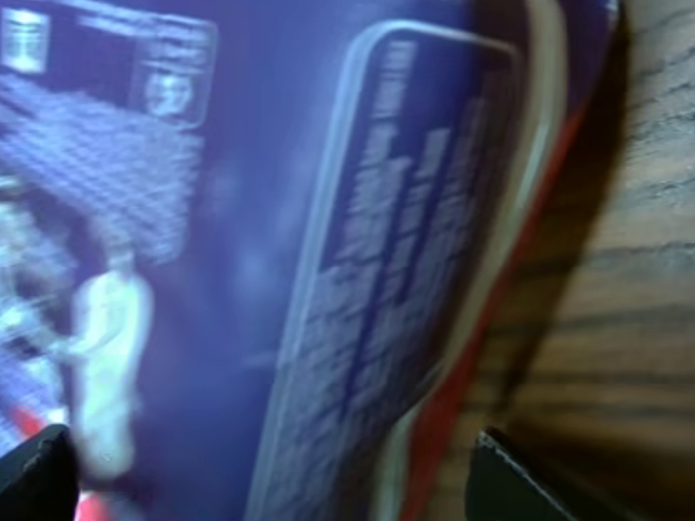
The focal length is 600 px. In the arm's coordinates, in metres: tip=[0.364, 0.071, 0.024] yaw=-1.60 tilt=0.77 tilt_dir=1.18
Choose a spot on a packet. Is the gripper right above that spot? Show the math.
Packet: pixel (251, 105)
Going straight down, the gripper lands at: (267, 459)
Offset right in the image ≈ 0.015 m, after correcting for the viewing angle (in raw pixels, the point is left of the landing spot)
Offset up in the image ≈ 0.053 m
Image right, in the arm's axes = (cos(yaw), sin(yaw)) = (cos(-1.60), sin(-1.60)) = (-0.029, -1.000)
Image up, in the arm's axes = (-sin(yaw), cos(yaw)) = (1.000, -0.029)
Move = offset right · image right + offset up · image up = 0.015 · (-0.029, -1.000) + 0.053 · (1.000, -0.029) = (0.053, -0.017) m
Goal = tip + move = (0.364, 0.071) + (0.053, -0.017) = (0.417, 0.054) m
Distance to move = √(0.053² + (-0.017)²) = 0.056 m
Lined up (within 0.02 m)? 0.056 ≥ 0.02, so no
